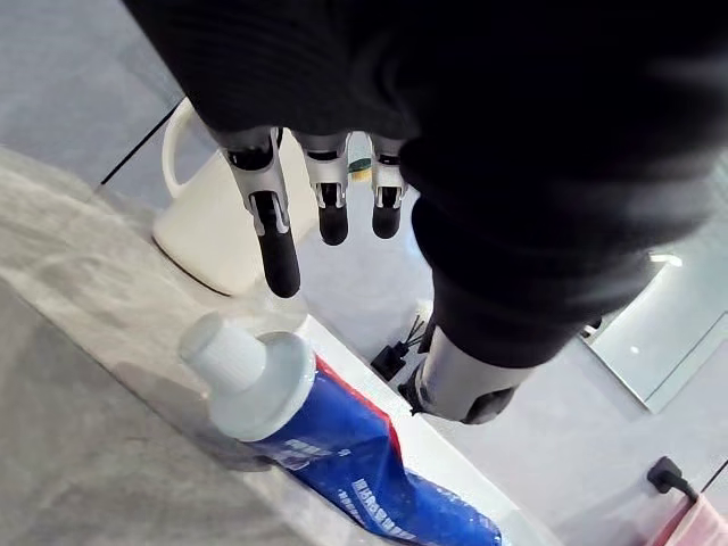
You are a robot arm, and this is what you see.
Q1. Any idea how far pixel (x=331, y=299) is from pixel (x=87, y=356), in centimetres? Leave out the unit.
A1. 44.7

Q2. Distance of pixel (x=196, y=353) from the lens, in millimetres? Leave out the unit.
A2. 84

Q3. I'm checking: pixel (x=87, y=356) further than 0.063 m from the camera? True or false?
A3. True.

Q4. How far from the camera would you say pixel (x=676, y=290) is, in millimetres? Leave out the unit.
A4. 610

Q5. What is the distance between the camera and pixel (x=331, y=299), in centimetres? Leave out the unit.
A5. 54.7

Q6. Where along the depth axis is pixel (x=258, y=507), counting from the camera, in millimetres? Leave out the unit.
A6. 107

